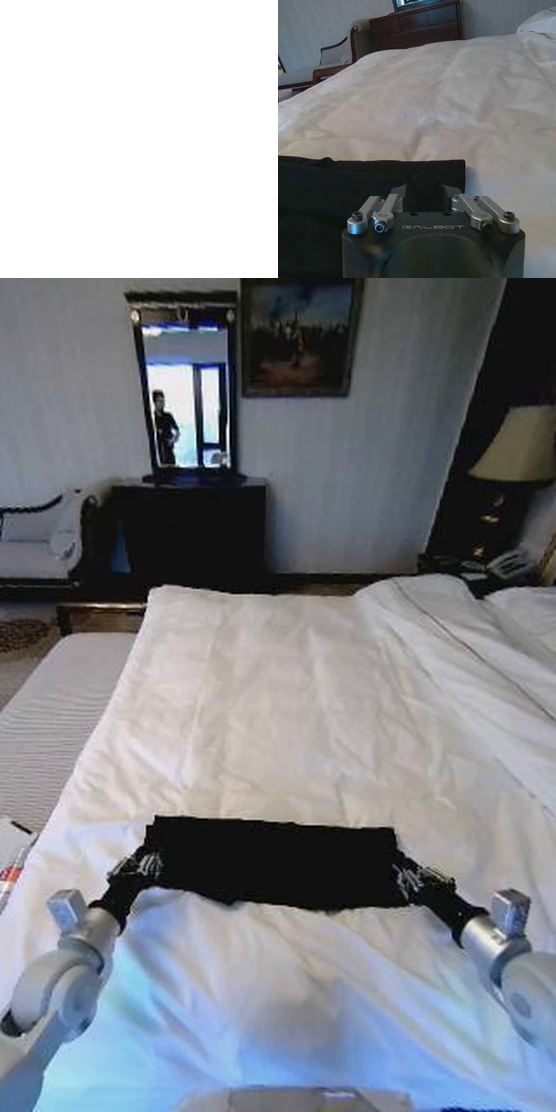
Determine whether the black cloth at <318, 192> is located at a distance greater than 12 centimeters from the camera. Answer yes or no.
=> yes
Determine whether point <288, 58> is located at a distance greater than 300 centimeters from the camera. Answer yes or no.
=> yes
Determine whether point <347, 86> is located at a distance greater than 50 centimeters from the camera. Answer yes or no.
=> yes
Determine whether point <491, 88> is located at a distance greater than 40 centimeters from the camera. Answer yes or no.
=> yes
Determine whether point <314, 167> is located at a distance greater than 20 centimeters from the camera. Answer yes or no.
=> yes
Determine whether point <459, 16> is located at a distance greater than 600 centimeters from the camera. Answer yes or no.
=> no
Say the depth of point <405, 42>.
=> 293.8 centimeters
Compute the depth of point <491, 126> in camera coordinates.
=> 41.6 centimeters
